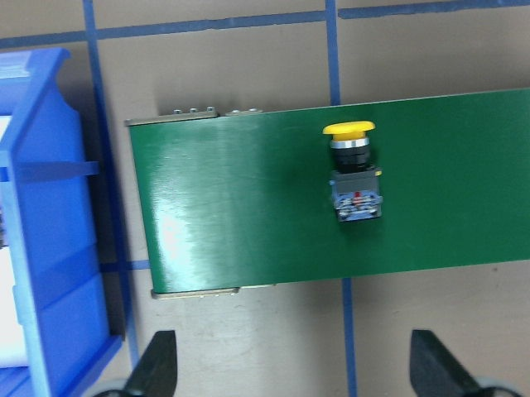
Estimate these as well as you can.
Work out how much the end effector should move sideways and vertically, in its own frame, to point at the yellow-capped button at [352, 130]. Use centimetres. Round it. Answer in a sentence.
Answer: The sideways and vertical offset from the gripper's axis to the yellow-capped button at [352, 130] is 6cm to the right and 10cm up.
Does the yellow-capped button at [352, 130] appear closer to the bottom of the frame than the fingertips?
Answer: No.
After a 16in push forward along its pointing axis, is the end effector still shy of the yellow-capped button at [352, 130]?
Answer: no
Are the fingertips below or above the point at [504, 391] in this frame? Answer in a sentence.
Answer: The fingertips appear above the point at [504, 391] in the frame.
